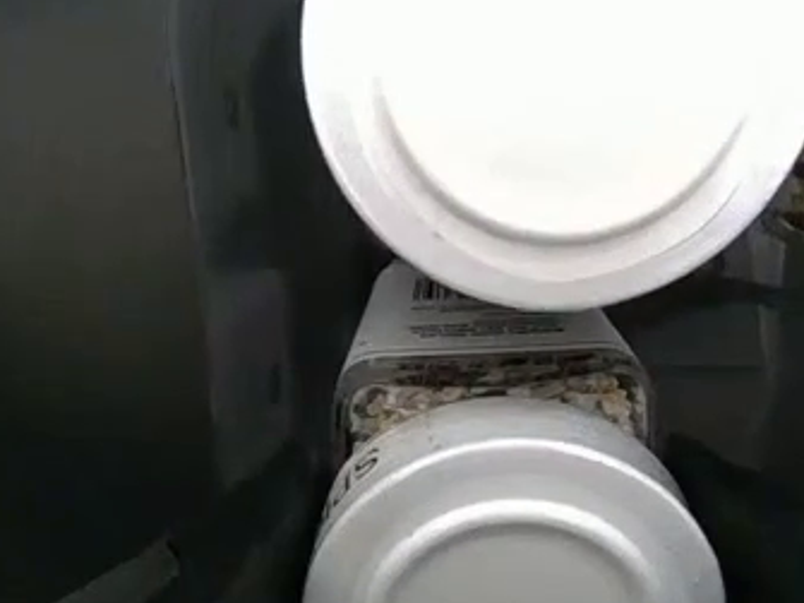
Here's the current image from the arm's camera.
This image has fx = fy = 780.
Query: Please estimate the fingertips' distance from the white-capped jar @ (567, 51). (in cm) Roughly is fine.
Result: approx 6 centimeters
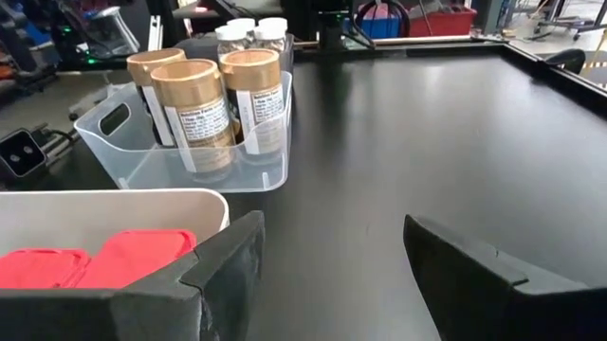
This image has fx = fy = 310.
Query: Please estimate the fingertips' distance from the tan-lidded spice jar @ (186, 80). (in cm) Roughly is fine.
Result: approx 21 centimeters
